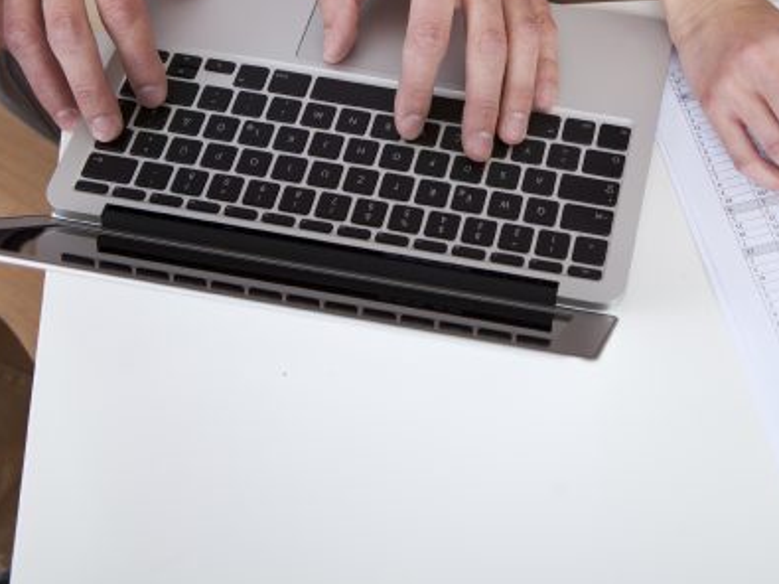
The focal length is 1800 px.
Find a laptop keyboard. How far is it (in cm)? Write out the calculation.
Location: (363, 166)
Endpoints: (95, 146), (616, 206)
Size in the image = √((616 - 95)² + (206 - 146)²) = 524 px
Actual size ≈ 26.8 cm
Depth = focal length · actual size / size in the image = 1800 · 26.8 / 524 = 92.1 cm
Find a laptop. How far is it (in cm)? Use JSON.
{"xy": [348, 176], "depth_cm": 91.9}
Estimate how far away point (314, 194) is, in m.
0.914
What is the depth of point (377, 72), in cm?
95.9
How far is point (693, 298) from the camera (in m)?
0.902
